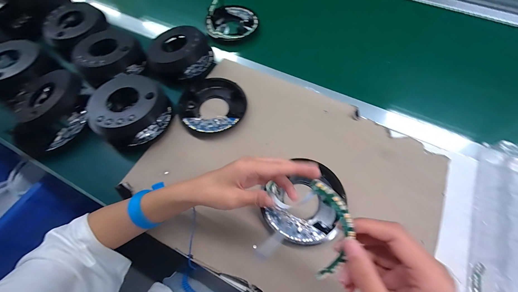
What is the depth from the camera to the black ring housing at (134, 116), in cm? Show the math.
Opposite edges: (86, 111), (172, 111)
Real span across the view ≈ 15.5 cm
Apparent span = 172 - 86 = 86 px
Focal length ≈ 220 px
Distance from the camera = focal length · real span / apparent span = 220 · 15.5 / 86 = 39.7 cm
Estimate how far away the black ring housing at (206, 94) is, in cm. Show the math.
Opposite edges: (177, 105), (247, 105)
Real span across the view ≈ 13.3 cm
Apparent span = 247 - 177 = 70 px
Distance from the camera = focal length · real span / apparent span = 220 · 13.3 / 70 = 41.8 cm
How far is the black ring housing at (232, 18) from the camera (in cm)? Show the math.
Opposite edges: (205, 20), (259, 21)
Real span across the view ≈ 13.3 cm
Apparent span = √((259 - 205)² + (21 - 20)²) = 54 px
Distance from the camera = focal length · real span / apparent span = 220 · 13.3 / 54 = 54.2 cm
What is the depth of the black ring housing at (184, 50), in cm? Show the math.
Opposite edges: (146, 54), (213, 54)
Real span across the view ≈ 14.0 cm
Apparent span = 213 - 146 = 67 px
Distance from the camera = focal length · real span / apparent span = 220 · 14.0 / 67 = 46.0 cm
